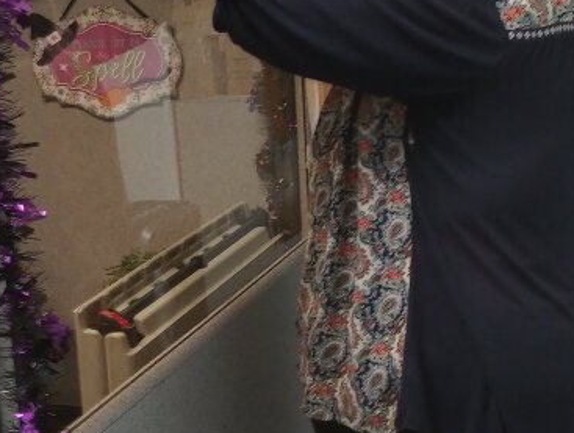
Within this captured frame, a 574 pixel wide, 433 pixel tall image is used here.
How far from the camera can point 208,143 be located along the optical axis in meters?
1.57

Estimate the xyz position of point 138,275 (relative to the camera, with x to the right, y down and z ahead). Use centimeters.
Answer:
(-18, 7, 137)

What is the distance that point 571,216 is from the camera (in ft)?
4.05

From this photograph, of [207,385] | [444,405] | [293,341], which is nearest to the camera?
[444,405]

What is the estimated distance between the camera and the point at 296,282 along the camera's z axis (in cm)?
179

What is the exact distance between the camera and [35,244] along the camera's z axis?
1093mm

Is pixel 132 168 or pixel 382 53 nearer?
pixel 382 53

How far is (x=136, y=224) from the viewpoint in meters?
1.37

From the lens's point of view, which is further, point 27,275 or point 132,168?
point 132,168

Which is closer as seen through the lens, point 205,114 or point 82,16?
point 82,16

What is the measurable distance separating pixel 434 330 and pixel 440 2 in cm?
37

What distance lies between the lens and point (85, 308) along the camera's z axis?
1.22 m

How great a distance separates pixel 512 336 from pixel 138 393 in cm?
44

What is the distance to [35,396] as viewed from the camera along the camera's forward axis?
1.06 meters

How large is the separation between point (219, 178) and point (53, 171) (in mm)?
486

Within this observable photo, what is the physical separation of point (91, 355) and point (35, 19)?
38 centimetres

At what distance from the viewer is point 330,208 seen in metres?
1.31

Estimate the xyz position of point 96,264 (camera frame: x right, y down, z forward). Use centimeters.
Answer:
(-22, 6, 126)

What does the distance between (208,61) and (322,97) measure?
41 cm

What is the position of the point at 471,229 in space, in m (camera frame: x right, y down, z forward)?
(0.20, 0.01, 1.20)

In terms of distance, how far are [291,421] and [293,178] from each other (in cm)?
40

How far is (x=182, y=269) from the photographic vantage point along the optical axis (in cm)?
148

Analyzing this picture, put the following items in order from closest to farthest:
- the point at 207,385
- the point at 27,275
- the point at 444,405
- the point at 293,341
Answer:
the point at 27,275 < the point at 444,405 < the point at 207,385 < the point at 293,341
